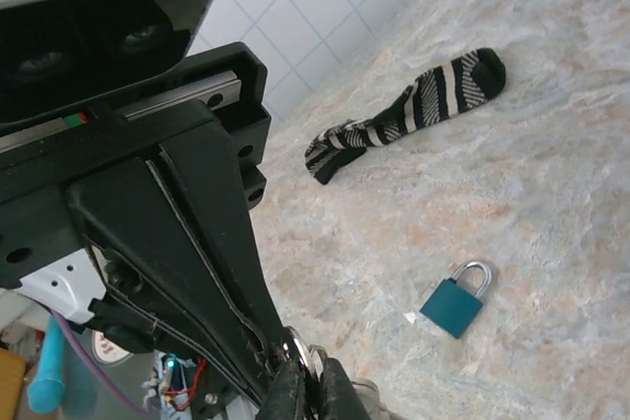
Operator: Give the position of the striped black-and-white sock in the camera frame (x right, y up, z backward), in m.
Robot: (0.167, 0.151, -0.465)
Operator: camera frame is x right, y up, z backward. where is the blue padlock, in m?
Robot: (0.116, -0.063, -0.329)
